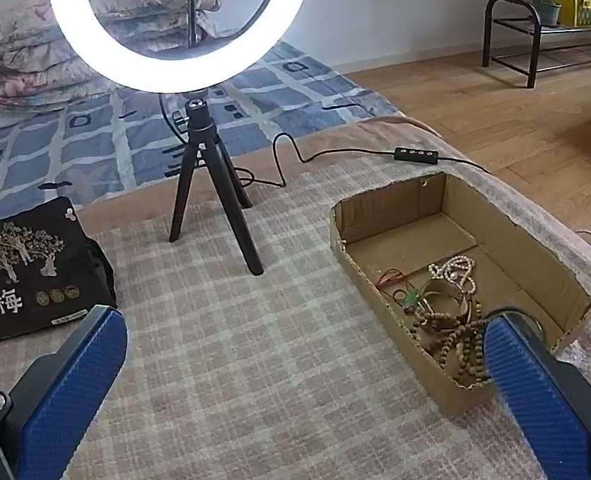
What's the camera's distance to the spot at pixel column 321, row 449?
33.1 cm.
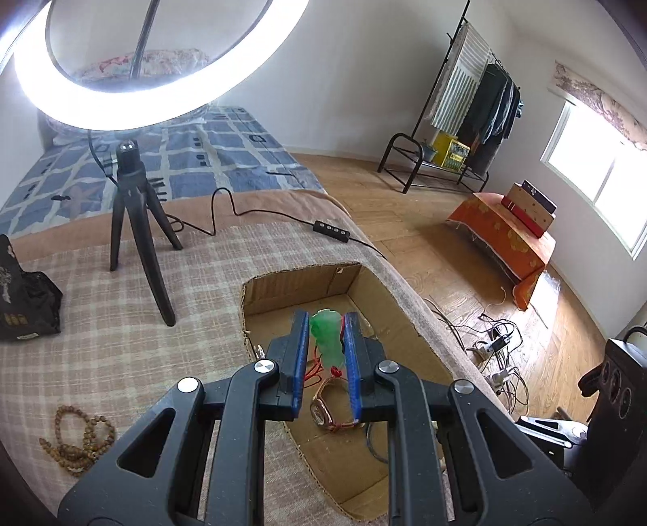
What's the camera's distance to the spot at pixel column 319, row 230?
45.5 cm.
